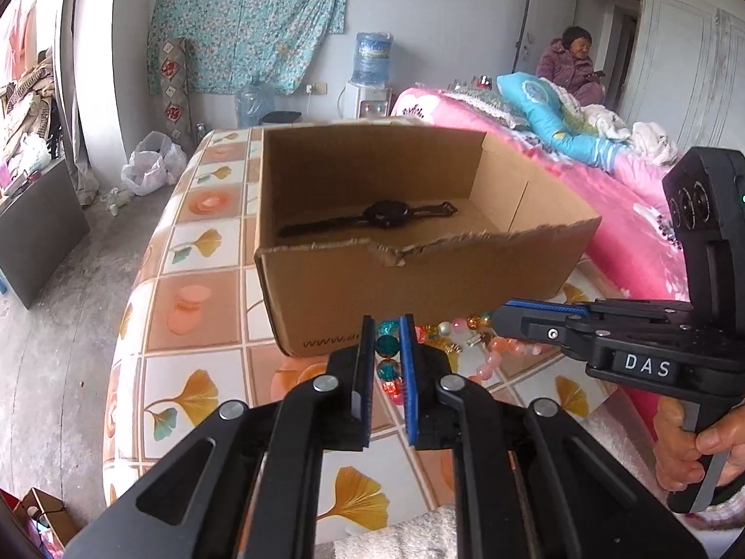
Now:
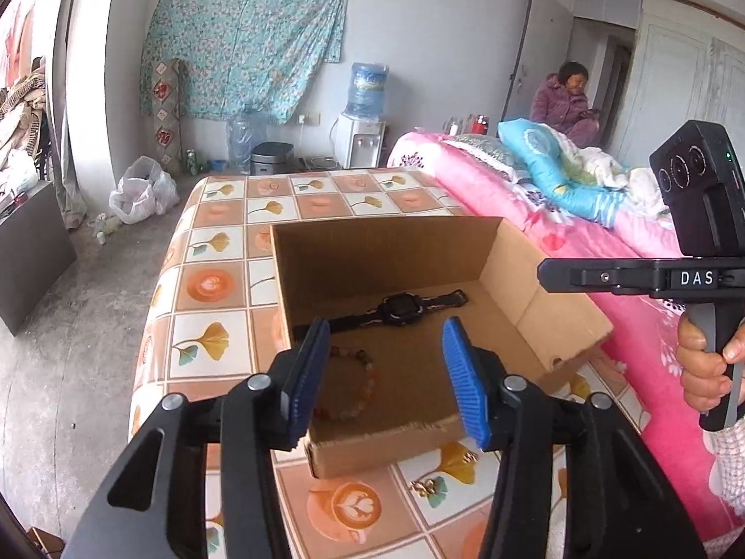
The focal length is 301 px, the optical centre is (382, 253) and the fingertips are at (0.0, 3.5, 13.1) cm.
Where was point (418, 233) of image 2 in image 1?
[405, 142]
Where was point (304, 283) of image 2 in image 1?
[293, 186]
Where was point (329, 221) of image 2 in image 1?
[315, 127]
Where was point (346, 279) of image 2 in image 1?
[334, 186]
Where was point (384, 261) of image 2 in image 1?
[373, 170]
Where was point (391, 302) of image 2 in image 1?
[378, 206]
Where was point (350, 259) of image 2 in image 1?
[337, 165]
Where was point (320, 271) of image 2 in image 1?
[309, 174]
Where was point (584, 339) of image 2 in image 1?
[570, 218]
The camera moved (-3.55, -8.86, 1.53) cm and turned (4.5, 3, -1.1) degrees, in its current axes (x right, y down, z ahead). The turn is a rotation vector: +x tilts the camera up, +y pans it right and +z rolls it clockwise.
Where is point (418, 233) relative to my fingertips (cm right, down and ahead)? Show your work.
Same point in image 1: (405, 142)
Lens distortion: too large to triangulate
Depth ~ 35.7 cm
Right of the camera = (x - centre x) * depth / focal length = (418 - 382) * 35.7 / 301 = 4.3 cm
Down from the camera = (y - centre y) * depth / focal length = (233 - 253) * 35.7 / 301 = -2.4 cm
Offset = (right, down, depth) - fingertips = (4.3, -2.4, 35.7) - (0.0, 3.5, 13.1) = (4.3, -5.9, 22.6) cm
Between the fingers? no
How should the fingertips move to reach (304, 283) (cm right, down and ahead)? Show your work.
Same point in image 1: (293, 186)
Lens distortion: small
Without the rotation = (293, 186) rotated by (-4.5, -3, 1.1) degrees = (278, 208)
Disparity in y = 208 - 283 = -75 px
Pixels from centre = 208 - 253 = -45 px
Depth = (focal length * move down - pixels from centre * move ahead) / disparity = (301 * (-8.86) - (-45) * 1.53) / (-75) = (-2666.86 - (-68.85)) / (-75) = -2598.01 / (-75) = 34.6 cm
Right of the camera ~ -9.3 cm
Down from the camera ~ 3.5 cm
Offset = (right, down, depth) - fingertips = (-9.3, 3.5, 34.6) - (0.0, 3.5, 13.1) = (-9.3, 0.0, 21.5) cm
Between the fingers? no
